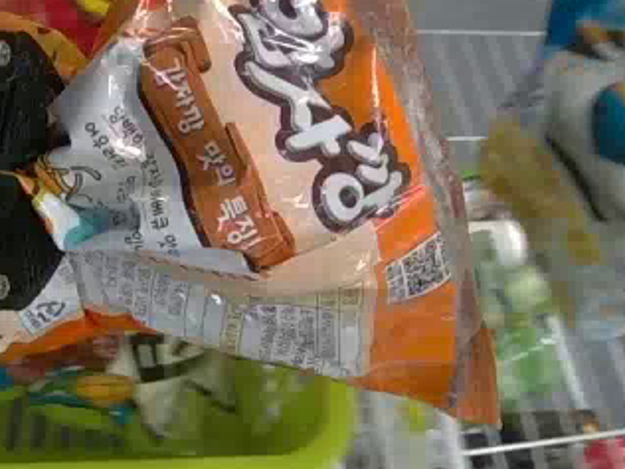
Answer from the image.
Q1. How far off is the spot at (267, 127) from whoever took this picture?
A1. 154 mm

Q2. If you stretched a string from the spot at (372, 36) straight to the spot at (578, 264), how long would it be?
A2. 347 mm

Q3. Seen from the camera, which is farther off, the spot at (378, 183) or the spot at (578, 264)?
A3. the spot at (578, 264)

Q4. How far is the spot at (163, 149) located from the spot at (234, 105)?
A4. 17 mm

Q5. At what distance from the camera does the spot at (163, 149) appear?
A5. 157 mm

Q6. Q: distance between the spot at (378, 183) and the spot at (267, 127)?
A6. 26 mm

